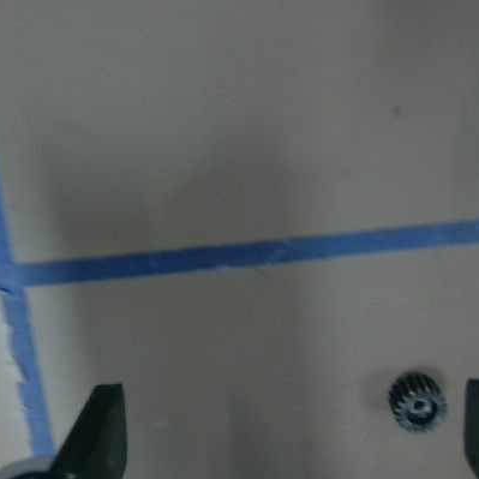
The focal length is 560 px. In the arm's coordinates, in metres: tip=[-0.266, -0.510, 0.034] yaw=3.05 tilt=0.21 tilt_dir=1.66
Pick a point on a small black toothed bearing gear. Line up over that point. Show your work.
Small black toothed bearing gear: pixel (417, 401)
Going straight down, the gripper lands at: (275, 305)
Gap right in the image ≈ 0.056 m
Gap up in the image ≈ -0.044 m
Image right, in the arm's axes = (cos(yaw), sin(yaw)) = (cos(3.05), sin(3.05)) = (-0.996, 0.091)
Image up, in the arm's axes = (-sin(yaw), cos(yaw)) = (-0.091, -0.996)
Move = gap right × image right + gap up × image up = 0.056 × (-0.996, 0.091) + (-0.044) × (-0.091, -0.996) = (-0.052, 0.049) m
New position = tip + move = (-0.266, -0.510) + (-0.052, 0.049) = (-0.318, -0.461) m
Length of the move = √((-0.052)² + 0.049²) = 0.071 m
Lined up before the move (within 0.02 m)? 0.071 ≥ 0.02, so no
